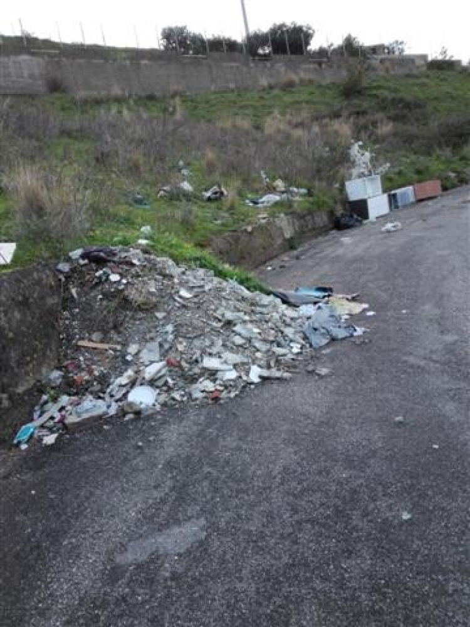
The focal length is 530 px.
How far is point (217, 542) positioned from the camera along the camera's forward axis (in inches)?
114

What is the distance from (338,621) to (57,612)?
4.42 ft

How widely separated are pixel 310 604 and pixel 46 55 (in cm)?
2145

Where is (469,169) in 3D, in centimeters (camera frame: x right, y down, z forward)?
(787, -483, 1784)

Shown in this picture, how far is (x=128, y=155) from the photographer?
37.0 feet

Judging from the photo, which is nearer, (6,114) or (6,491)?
(6,491)

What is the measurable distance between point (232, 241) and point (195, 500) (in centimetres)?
641

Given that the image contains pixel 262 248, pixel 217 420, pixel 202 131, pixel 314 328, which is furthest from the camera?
pixel 202 131

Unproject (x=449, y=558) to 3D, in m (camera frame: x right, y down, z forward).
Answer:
(1.04, 1.18, 2.57)

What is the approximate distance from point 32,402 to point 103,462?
1046 millimetres

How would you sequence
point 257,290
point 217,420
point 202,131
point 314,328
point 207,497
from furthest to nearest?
point 202,131
point 257,290
point 314,328
point 217,420
point 207,497

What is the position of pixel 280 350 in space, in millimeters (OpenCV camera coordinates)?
(445, 365, 5195)

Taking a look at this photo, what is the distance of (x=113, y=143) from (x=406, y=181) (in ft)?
29.0

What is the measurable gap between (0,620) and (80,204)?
4.77 metres

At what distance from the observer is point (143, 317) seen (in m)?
5.31

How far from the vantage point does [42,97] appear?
1764 centimetres

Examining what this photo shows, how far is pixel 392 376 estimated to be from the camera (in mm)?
4637

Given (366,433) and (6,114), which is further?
(6,114)

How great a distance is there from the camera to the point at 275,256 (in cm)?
1053

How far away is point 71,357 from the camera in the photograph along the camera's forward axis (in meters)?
4.90

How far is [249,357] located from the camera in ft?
16.5

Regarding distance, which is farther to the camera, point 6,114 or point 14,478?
point 6,114

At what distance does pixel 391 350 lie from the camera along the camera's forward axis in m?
5.18
